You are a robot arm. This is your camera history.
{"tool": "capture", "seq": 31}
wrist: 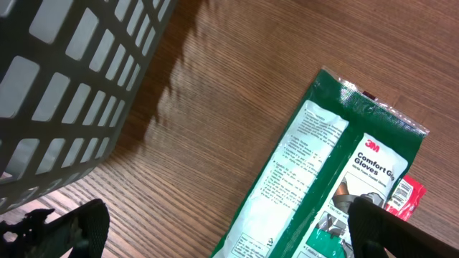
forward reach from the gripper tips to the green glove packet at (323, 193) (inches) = 4.6
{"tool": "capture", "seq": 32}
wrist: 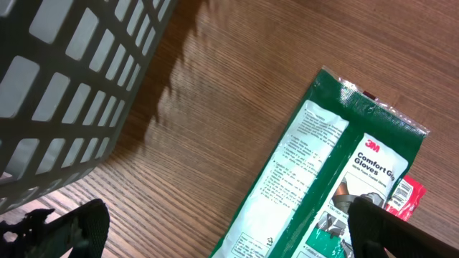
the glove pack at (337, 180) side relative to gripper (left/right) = right
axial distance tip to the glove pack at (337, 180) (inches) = 4.9
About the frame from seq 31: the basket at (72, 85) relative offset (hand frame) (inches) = left by 3.6, then up by 1.4, then forward by 2.4
